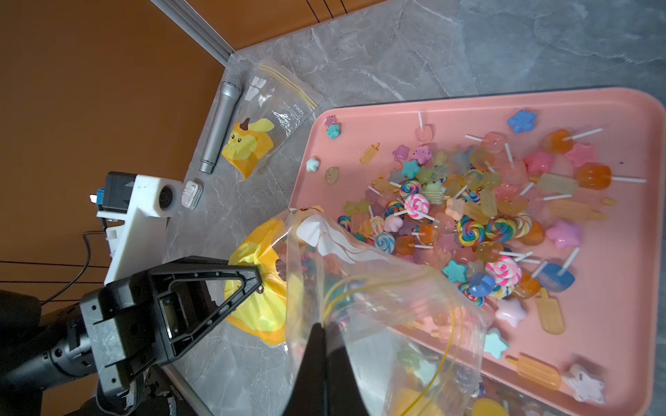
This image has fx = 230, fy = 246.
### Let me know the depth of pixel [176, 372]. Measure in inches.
17.6

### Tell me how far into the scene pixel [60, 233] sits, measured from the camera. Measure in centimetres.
48.9

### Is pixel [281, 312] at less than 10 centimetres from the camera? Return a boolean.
False

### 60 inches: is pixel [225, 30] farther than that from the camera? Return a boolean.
False

